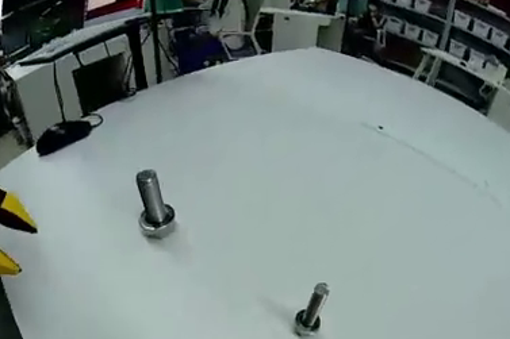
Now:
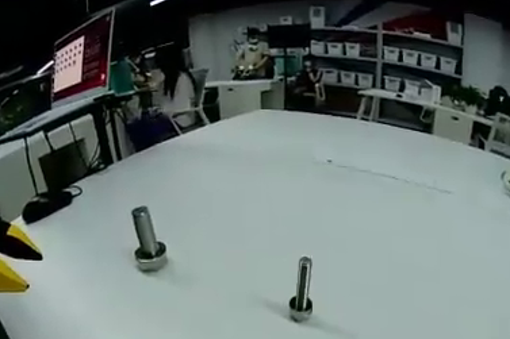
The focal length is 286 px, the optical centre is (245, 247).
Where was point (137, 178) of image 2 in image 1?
[162, 115]
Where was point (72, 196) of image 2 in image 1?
[91, 127]
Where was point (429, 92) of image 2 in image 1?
[494, 69]
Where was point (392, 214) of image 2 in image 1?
[434, 216]
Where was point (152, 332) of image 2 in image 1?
[145, 318]
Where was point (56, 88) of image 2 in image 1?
[89, 6]
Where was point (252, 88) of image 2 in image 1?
[310, 21]
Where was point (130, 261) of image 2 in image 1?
[136, 223]
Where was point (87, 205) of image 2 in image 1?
[104, 141]
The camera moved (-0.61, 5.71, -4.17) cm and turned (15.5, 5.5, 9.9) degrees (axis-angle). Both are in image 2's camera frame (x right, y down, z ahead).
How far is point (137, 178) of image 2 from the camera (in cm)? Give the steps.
In image 1: (162, 115)
Lens distortion: too large to triangulate
Estimated depth ≈ 54.6 cm
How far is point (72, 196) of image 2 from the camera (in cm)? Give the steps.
In image 1: (91, 127)
Lens distortion: too large to triangulate
Estimated depth ≈ 49.2 cm
